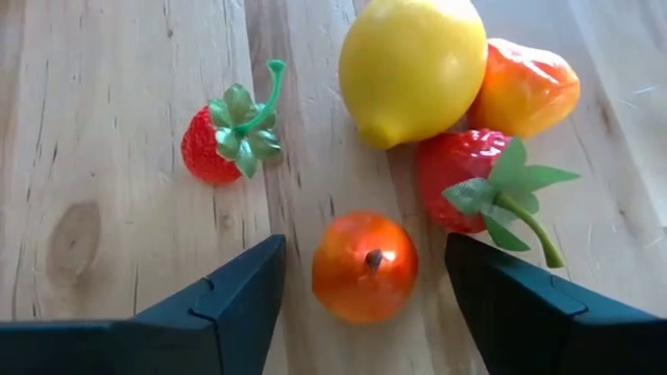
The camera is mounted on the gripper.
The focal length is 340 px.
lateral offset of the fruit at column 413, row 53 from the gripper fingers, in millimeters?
right by 9 millimetres
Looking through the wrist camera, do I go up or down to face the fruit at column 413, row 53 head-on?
up
